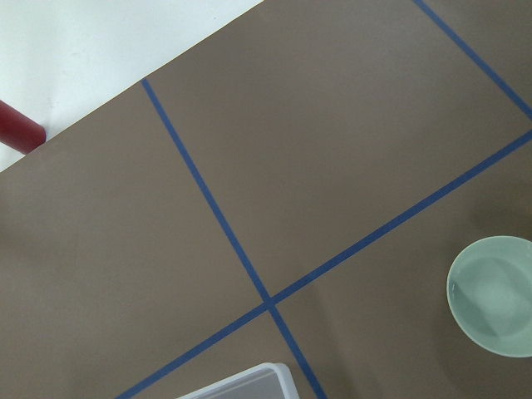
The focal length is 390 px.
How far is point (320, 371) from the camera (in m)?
0.44
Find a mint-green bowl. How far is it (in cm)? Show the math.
Pixel: (490, 274)
Opposite edges: (489, 238), (489, 350)
Span in pixels = 350 - 238 = 112 px
Actual span ≈ 11.7 cm
Distance from the camera = focal length * actual span / span in pixels = 390 * 11.7 / 112 = 40.7 cm
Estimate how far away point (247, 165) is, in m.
0.53
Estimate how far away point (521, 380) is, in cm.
40.1
